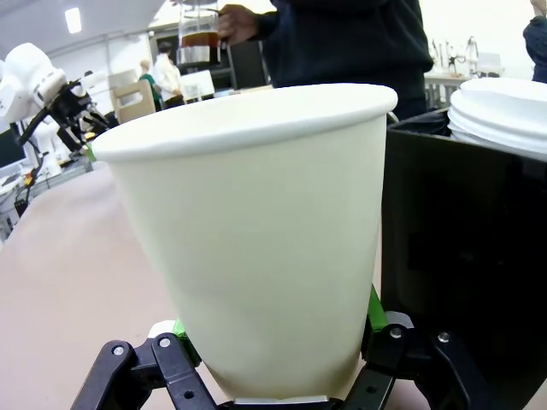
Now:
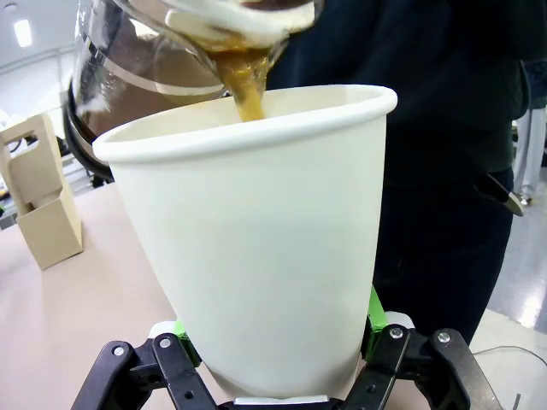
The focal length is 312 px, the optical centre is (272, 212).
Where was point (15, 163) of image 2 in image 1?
[124, 111]
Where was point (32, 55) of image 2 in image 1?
[83, 40]
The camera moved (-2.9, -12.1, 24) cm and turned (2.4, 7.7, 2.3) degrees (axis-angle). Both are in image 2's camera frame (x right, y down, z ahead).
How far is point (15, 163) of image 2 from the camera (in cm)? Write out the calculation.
In image 1: (124, 111)
Lens distortion: too large to triangulate
Estimated depth ~ 38.7 cm
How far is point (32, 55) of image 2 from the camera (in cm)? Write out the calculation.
In image 1: (83, 40)
Lens distortion: too large to triangulate
Estimated depth ~ 382.8 cm
